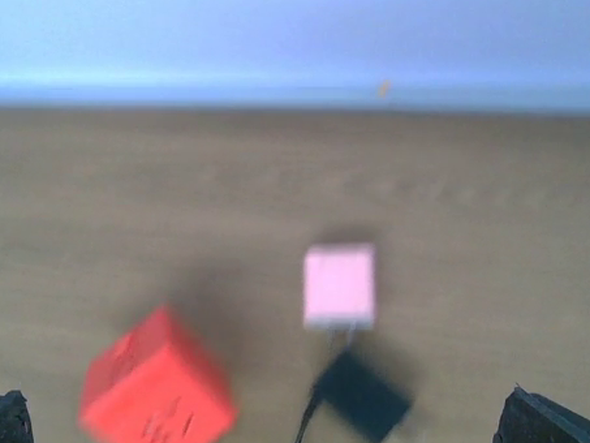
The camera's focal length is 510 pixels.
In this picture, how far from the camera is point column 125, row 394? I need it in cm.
24.1 cm
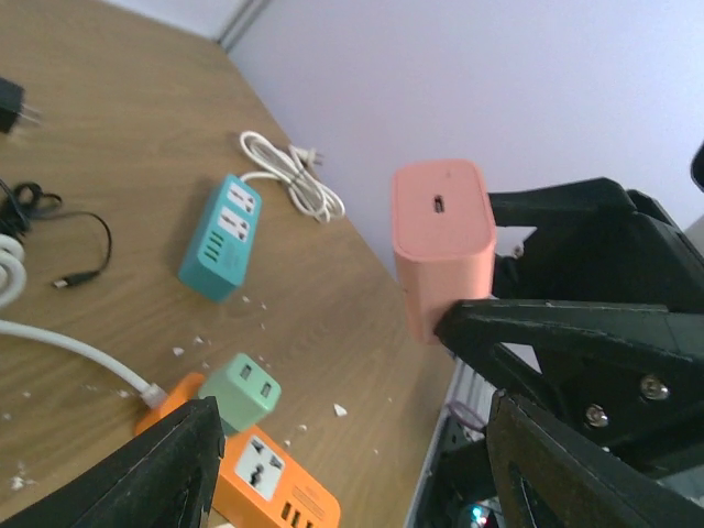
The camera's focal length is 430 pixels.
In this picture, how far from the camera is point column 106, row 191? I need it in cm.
37.7 cm
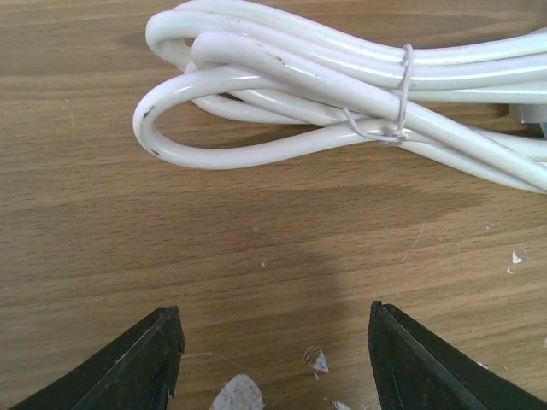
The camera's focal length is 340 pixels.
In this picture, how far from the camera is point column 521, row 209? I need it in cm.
12.5 cm
